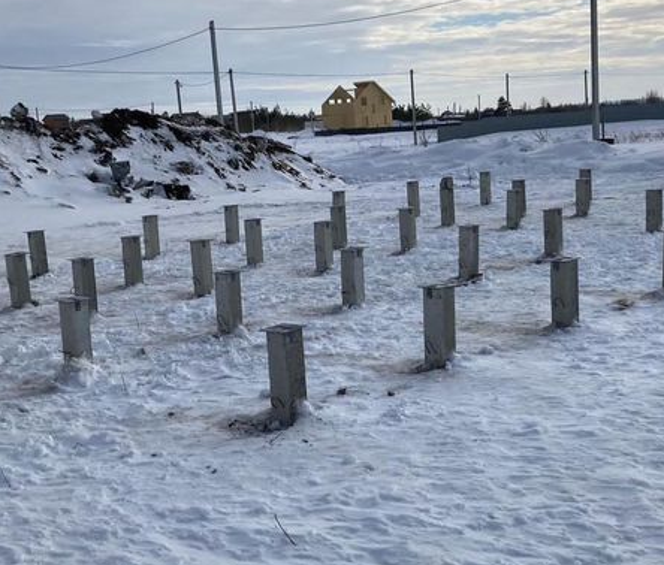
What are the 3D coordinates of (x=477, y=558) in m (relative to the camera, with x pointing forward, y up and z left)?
(3.47, -1.06, -0.56)

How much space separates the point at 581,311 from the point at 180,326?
3.46m

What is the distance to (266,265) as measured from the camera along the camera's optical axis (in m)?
11.3

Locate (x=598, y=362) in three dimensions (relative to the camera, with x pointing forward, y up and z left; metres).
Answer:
(6.02, -0.54, -1.79)

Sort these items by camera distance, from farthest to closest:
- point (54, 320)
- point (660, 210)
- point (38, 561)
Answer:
point (660, 210) → point (54, 320) → point (38, 561)

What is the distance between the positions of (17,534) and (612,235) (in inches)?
365

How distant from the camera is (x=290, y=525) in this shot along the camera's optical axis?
3.90 metres

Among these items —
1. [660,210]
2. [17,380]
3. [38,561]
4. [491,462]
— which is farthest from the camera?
[660,210]

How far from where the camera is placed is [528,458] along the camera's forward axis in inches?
175

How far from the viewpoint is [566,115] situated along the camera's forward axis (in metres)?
37.6

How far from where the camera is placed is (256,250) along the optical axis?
11389mm

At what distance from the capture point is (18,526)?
13.3ft

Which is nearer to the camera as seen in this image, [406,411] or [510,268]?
[406,411]

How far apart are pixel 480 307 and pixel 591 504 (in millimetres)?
4295

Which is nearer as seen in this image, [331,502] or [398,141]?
[331,502]

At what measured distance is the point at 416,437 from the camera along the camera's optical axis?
16.0 ft

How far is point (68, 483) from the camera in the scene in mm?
4545

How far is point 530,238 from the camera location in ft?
38.5

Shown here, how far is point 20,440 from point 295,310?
3653 millimetres

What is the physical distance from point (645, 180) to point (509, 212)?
686cm

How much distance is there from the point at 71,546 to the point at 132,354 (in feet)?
11.1

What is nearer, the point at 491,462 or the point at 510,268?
the point at 491,462

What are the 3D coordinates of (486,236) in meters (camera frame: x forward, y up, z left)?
(12.20, 0.61, -2.08)
